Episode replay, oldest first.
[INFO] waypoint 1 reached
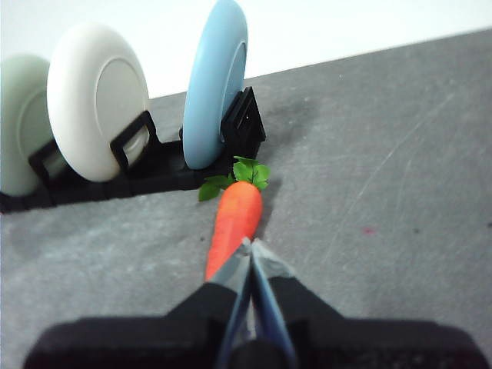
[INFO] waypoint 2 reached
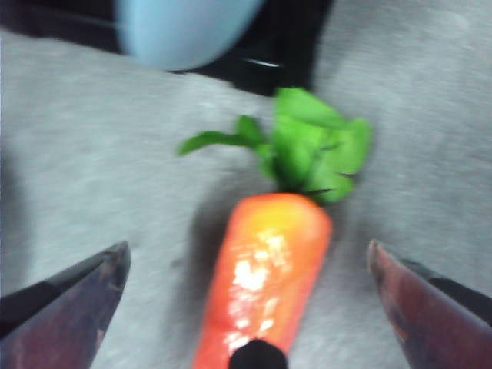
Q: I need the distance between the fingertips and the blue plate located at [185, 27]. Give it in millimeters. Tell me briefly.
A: Around 81 millimetres to the blue plate located at [185, 27].
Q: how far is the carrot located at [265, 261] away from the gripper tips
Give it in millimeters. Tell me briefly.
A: About 10 millimetres straight-line.
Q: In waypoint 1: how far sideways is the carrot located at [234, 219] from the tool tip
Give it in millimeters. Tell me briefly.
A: 15 millimetres left, approximately.
